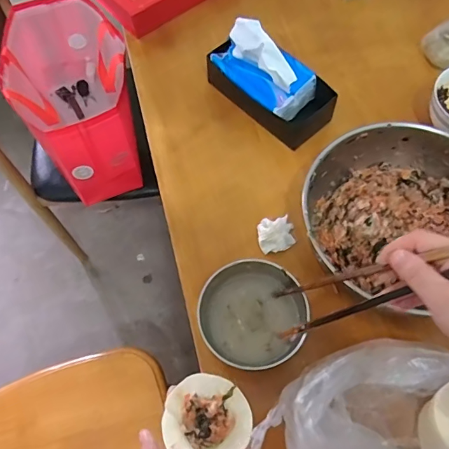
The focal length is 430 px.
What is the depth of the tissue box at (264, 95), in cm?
60.4
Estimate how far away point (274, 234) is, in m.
0.52
